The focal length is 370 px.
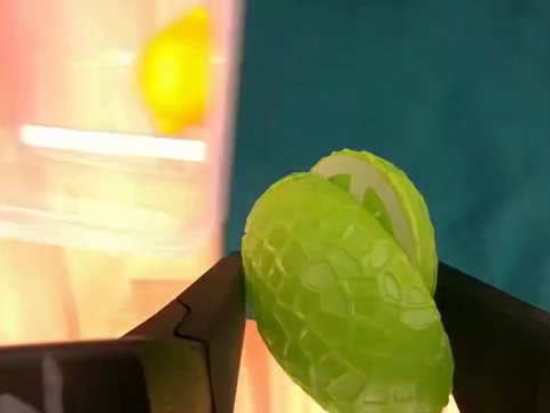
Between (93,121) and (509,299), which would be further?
(93,121)

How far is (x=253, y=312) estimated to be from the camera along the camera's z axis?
96mm

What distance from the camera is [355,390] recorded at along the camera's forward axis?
7.5 cm

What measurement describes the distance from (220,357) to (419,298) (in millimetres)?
42

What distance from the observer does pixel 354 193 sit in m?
0.090

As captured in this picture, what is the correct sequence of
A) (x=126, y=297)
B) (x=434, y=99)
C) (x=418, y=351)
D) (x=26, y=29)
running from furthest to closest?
(x=126, y=297), (x=26, y=29), (x=434, y=99), (x=418, y=351)

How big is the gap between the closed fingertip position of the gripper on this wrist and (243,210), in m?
0.132

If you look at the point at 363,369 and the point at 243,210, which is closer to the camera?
the point at 363,369

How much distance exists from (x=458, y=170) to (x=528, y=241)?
62 mm

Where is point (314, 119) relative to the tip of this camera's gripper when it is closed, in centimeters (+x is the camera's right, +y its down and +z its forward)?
(0.6, -6.9, 10.6)

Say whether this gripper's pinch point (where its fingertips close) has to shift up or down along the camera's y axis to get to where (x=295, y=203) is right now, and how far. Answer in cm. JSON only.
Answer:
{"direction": "up", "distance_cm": 2.0}

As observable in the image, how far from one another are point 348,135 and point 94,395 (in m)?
0.195

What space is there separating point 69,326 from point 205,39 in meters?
0.225

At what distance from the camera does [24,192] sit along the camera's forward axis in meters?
0.252

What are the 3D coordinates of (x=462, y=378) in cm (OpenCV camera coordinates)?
(4.4, 4.0, 8.5)

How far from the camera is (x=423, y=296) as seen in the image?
0.075 meters

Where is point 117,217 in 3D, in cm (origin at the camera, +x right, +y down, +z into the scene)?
(-10.2, 0.7, 24.9)

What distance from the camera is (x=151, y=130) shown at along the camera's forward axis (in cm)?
23.0

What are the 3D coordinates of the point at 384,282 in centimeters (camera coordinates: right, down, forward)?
(2.2, 1.6, 7.5)

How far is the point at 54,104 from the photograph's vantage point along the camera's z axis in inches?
9.18

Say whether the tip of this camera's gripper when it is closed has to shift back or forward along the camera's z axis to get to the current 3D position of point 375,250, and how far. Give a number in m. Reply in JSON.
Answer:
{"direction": "back", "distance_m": 0.031}

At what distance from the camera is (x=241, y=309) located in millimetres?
90

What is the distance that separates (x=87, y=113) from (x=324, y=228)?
20.3 centimetres

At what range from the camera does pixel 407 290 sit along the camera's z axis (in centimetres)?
7.5

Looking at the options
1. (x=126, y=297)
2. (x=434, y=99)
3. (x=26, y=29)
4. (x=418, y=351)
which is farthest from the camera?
(x=126, y=297)

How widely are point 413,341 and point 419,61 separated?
6.74 inches

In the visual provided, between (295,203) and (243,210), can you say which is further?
(243,210)
